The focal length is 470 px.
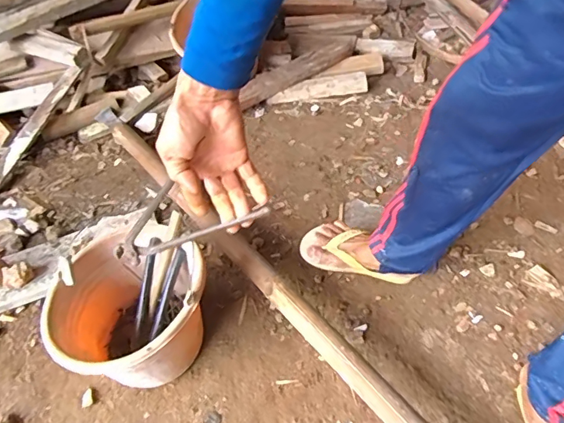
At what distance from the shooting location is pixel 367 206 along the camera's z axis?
1109 mm

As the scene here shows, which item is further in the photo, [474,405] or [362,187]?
[362,187]

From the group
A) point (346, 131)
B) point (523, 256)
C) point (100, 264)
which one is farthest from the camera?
point (346, 131)

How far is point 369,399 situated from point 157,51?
4.079 ft

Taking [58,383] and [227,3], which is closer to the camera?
[227,3]

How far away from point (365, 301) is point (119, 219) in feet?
2.02

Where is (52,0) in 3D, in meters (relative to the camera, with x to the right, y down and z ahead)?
(-0.715, -0.658, 1.460)

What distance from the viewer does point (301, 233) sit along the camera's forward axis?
1.07 m

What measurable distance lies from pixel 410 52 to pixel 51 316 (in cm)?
122.8

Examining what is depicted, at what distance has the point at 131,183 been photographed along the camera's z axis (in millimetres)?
1252

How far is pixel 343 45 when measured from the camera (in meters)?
1.43

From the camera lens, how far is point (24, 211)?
1222mm

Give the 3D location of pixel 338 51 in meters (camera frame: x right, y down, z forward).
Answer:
(0.170, -0.479, 1.407)

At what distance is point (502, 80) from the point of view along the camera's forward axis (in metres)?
0.53

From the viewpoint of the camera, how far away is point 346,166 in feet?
3.94

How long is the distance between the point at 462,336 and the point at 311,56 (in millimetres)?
896

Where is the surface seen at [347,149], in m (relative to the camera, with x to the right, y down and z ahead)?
(0.172, -0.164, 1.236)

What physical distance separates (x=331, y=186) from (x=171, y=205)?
1.322 feet

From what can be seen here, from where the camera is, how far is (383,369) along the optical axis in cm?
86.4

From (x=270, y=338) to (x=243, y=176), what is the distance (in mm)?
484

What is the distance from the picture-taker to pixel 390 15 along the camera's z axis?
1.63 meters

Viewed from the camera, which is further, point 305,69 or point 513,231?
point 305,69

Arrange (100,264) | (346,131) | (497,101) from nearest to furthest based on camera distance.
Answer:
(497,101), (100,264), (346,131)
